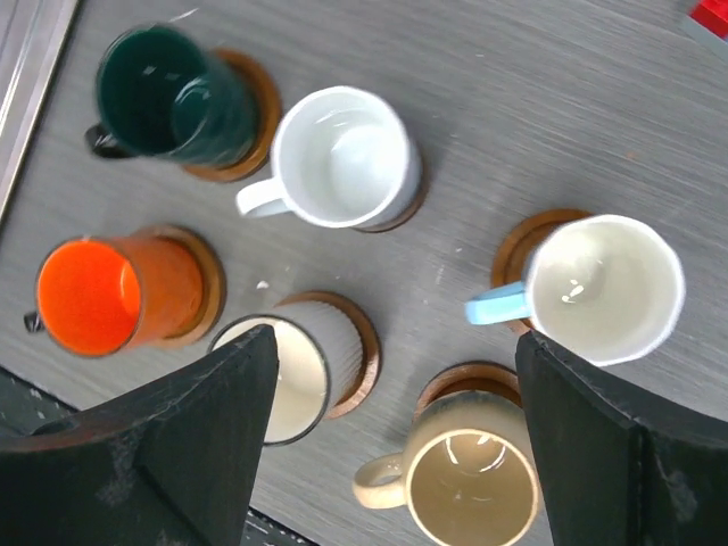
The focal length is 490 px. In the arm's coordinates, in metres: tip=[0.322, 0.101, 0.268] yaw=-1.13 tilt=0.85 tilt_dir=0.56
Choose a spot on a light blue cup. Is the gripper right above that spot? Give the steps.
Light blue cup: at (606, 284)
Going straight down, the gripper lands at: (445, 292)
Gap right in the picture ~ 0.098 m
Gap up in the picture ~ 0.010 m
Picture right, in the arm's axes = (cos(yaw), sin(yaw)) = (cos(-1.13), sin(-1.13)) = (0.427, -0.904)
Picture up, in the arm's axes = (-sin(yaw), cos(yaw)) = (0.904, 0.427)
Move = gap right * picture right + gap up * picture up = 0.098 * (0.427, -0.904) + 0.010 * (0.904, 0.427) = (0.051, -0.084) m
Target = tip + move = (0.322, 0.101) + (0.051, -0.084) = (0.373, 0.017) m
Length of the move = sqrt(0.051**2 + (-0.084)**2) = 0.098 m
Lined up (within 0.02 m)? 0.098 >= 0.02, so no
